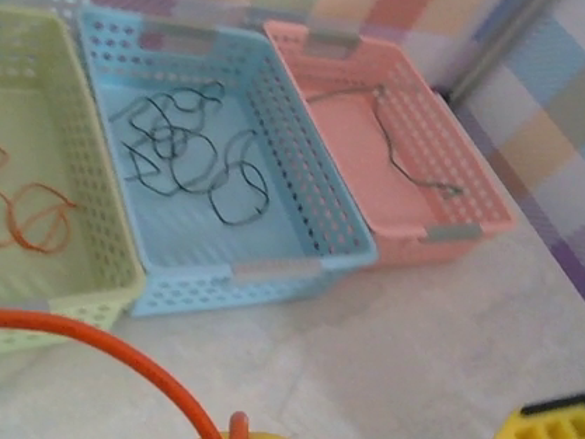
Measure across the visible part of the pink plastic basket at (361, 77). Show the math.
True size ≈ 29.5 cm
Edge pixels: (347, 36), (454, 258)
Size in the image = √((454 − 347)² + (258 − 36)²) = 246 px
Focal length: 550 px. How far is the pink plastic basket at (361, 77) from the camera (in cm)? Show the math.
Distance = focal length × true size ÷ size in the image = 550 × 29.5 ÷ 246 = 66.0 cm
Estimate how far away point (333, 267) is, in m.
0.435
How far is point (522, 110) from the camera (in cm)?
82.0
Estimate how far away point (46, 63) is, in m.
0.500
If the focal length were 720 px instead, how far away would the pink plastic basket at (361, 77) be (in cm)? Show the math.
Distance = focal length × true size ÷ size in the image = 720 × 29.5 ÷ 246 = 86.3 cm
